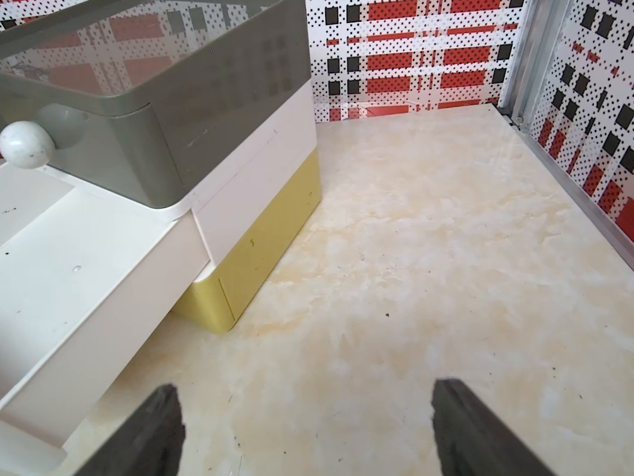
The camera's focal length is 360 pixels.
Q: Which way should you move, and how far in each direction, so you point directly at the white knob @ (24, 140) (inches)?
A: The move is 6.9 inches to the left and 0.9 inches up.
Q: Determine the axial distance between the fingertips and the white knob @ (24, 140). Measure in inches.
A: Something like 6.0 inches.
